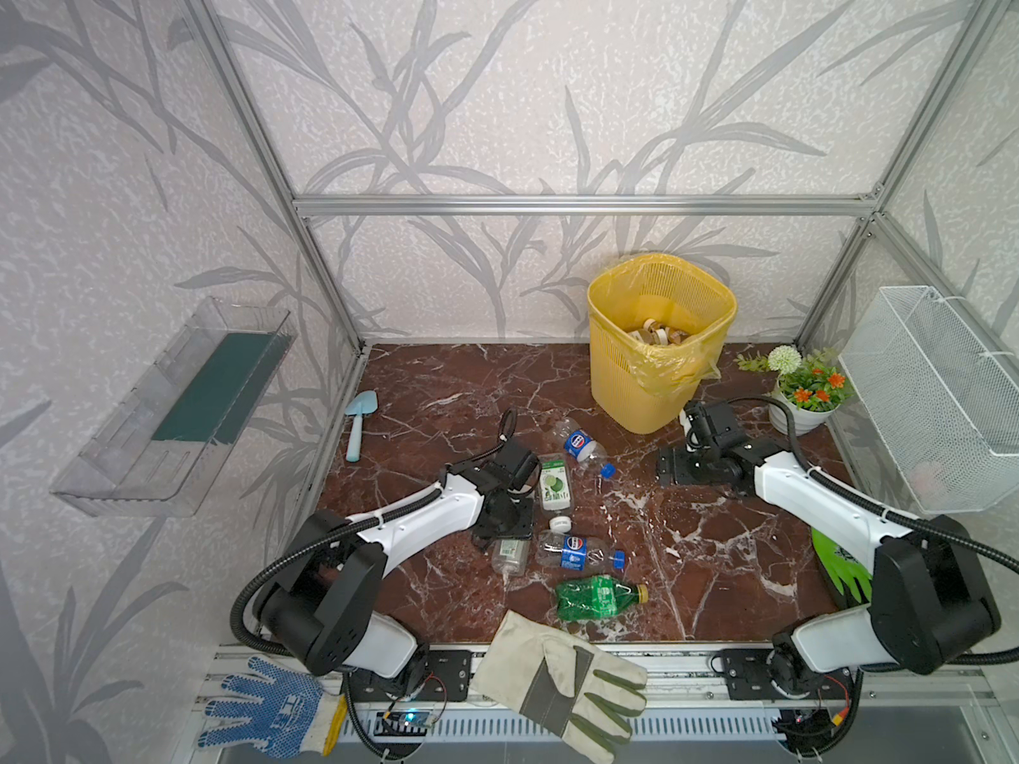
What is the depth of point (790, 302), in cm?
120.3
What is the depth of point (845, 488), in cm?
53.3
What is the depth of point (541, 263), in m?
1.108
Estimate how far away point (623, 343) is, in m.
0.846
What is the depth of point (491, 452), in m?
0.733
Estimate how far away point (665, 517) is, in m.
0.932
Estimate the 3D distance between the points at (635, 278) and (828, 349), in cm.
42.3
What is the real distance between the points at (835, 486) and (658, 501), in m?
0.457
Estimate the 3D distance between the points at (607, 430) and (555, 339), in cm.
33.4
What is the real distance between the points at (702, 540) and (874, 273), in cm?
68.7
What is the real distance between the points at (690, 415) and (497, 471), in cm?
31.2
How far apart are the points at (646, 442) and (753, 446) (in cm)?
40.5
